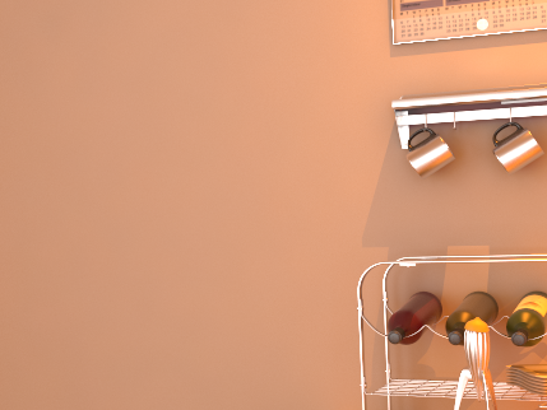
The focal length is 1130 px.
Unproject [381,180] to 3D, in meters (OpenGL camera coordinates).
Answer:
(0.24, 0.06, -2.55)

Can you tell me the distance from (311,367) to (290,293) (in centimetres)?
17

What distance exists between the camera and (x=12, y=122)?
2.88 meters

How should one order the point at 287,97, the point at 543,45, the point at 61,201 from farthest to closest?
the point at 61,201
the point at 287,97
the point at 543,45

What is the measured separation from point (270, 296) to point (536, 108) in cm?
72

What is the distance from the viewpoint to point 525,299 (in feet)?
7.69

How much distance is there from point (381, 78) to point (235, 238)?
19.8 inches

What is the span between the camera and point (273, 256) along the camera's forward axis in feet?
8.67

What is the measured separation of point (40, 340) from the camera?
2.86m

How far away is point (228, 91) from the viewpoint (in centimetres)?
268

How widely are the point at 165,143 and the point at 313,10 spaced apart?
48 centimetres

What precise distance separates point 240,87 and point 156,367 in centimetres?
71

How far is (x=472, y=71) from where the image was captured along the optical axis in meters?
2.48

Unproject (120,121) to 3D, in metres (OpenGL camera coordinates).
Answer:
(-0.38, 0.21, -2.78)

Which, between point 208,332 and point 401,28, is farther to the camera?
point 208,332

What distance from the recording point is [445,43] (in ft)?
8.21

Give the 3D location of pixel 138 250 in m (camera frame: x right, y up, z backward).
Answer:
(-0.33, -0.11, -2.76)

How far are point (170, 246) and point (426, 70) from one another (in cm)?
73

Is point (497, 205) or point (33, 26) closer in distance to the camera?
point (497, 205)

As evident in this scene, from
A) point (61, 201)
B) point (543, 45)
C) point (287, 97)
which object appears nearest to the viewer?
point (543, 45)

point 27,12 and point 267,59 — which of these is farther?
point 27,12

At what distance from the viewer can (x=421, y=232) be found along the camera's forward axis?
2.52 metres

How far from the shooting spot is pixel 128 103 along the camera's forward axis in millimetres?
2767
